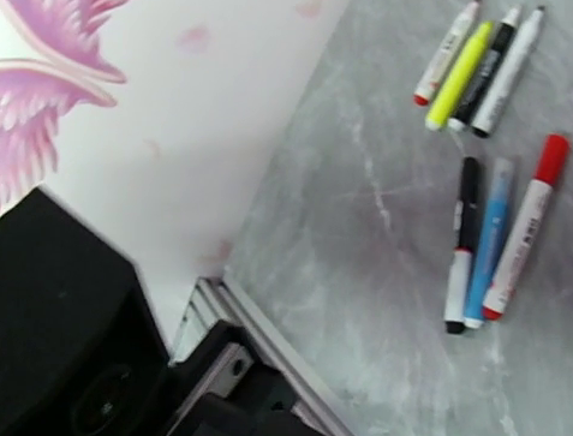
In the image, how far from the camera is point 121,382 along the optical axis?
0.296 feet

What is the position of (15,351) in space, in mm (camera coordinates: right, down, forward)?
(-43, 20, 68)

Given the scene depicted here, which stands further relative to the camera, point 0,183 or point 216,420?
point 0,183

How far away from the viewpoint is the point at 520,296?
1.096 ft

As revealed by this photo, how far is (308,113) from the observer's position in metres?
0.68

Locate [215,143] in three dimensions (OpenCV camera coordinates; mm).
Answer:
(-105, -108, 737)

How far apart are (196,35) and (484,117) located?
44.6 centimetres

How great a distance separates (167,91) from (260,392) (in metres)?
0.60

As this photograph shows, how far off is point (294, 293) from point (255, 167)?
0.861ft

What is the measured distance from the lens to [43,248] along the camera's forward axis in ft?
0.26

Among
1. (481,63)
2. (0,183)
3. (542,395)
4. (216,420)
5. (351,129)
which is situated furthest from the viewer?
(0,183)

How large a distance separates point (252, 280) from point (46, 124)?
361 millimetres

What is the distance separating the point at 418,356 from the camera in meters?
0.40

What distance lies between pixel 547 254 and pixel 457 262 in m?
0.07

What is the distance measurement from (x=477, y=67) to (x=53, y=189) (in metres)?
0.57

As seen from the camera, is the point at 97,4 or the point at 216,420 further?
the point at 97,4

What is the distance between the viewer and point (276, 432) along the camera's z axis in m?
0.13

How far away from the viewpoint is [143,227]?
0.73m

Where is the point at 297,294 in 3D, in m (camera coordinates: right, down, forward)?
(0.011, 0.085, 0.563)

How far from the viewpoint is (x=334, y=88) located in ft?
2.10

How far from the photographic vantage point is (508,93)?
15.67 inches

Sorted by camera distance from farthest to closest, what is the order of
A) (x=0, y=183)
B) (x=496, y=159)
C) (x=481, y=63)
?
(x=0, y=183) > (x=481, y=63) > (x=496, y=159)

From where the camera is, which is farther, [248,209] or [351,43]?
[248,209]
